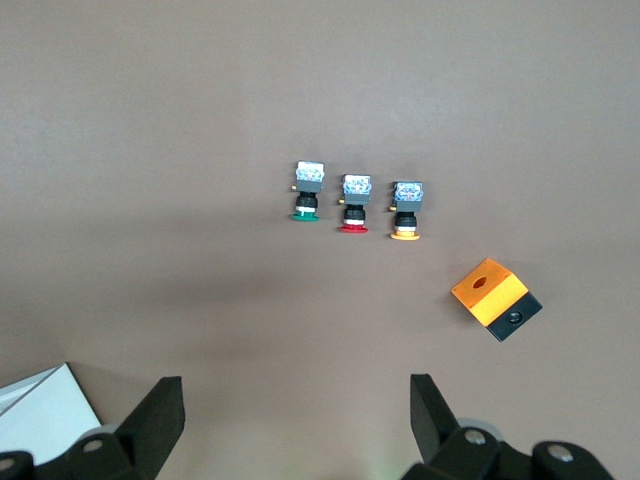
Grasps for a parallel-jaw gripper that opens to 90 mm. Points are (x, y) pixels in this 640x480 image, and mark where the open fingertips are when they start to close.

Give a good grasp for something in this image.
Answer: [[470, 322], [522, 277]]

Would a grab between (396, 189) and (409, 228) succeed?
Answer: No

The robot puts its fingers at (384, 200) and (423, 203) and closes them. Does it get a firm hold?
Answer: Yes

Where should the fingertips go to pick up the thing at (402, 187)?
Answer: [[381, 207], [423, 210]]

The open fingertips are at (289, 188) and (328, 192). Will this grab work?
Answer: Yes

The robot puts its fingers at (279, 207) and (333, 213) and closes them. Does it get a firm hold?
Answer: Yes

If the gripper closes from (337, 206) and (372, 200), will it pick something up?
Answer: Yes

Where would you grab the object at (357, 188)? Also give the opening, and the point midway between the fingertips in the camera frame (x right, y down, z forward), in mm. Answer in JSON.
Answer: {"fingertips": [[332, 202], [373, 204]], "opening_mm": 56, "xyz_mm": [42, -52, 526]}

